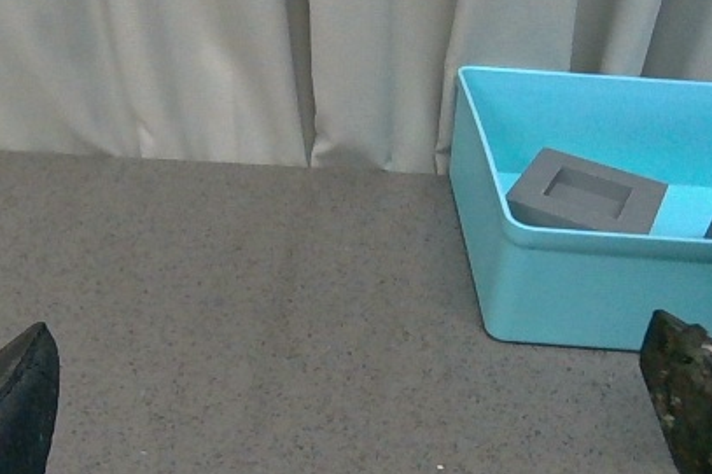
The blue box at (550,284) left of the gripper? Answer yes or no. No.
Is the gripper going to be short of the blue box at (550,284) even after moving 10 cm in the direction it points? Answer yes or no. Yes.
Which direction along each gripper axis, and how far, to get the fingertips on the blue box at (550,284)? Right by 16.2 cm / down by 18.9 cm / forward by 27.4 cm.
